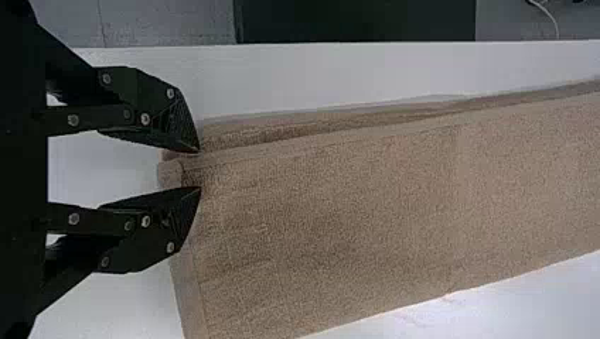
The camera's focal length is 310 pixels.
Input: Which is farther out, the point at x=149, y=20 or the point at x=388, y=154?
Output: The point at x=149, y=20
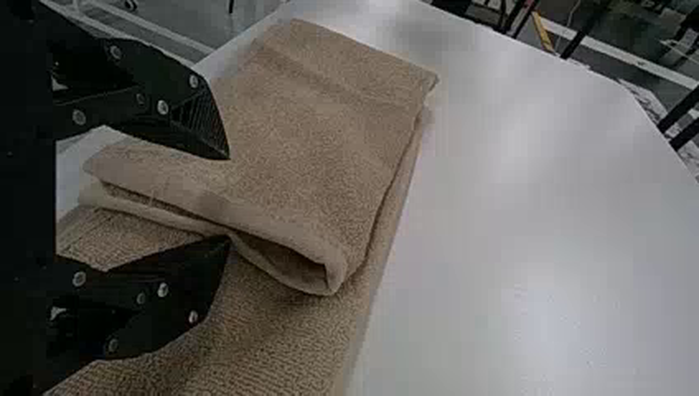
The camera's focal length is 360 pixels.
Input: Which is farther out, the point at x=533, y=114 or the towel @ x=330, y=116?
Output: The point at x=533, y=114
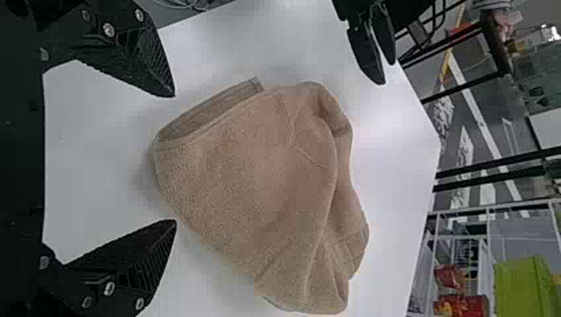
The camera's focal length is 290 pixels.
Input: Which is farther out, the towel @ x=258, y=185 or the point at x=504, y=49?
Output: The point at x=504, y=49
